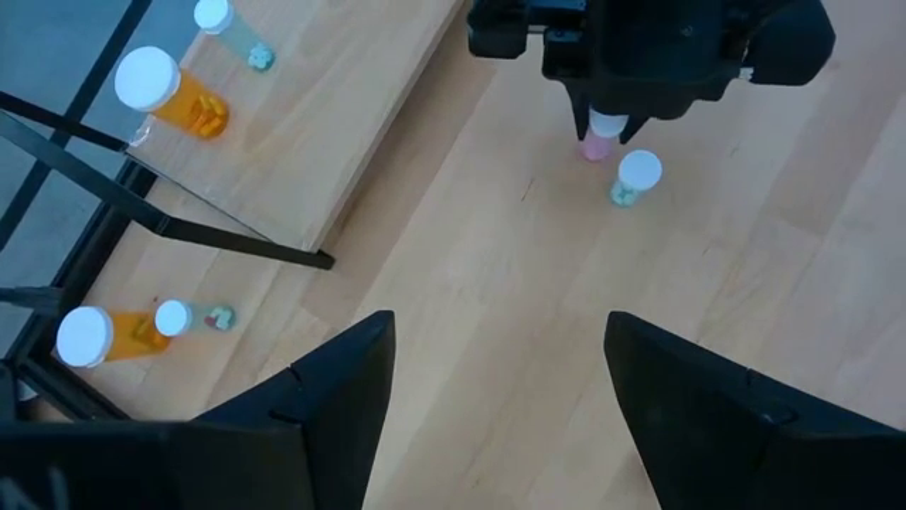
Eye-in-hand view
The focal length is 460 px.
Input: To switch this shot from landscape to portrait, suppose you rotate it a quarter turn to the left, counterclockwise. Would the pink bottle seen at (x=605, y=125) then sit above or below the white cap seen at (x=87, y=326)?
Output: above
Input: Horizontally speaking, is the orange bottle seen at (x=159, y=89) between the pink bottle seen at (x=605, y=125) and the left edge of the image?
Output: yes
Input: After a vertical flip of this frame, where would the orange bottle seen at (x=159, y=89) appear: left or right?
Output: left
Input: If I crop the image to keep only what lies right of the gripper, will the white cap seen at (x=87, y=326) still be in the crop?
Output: no
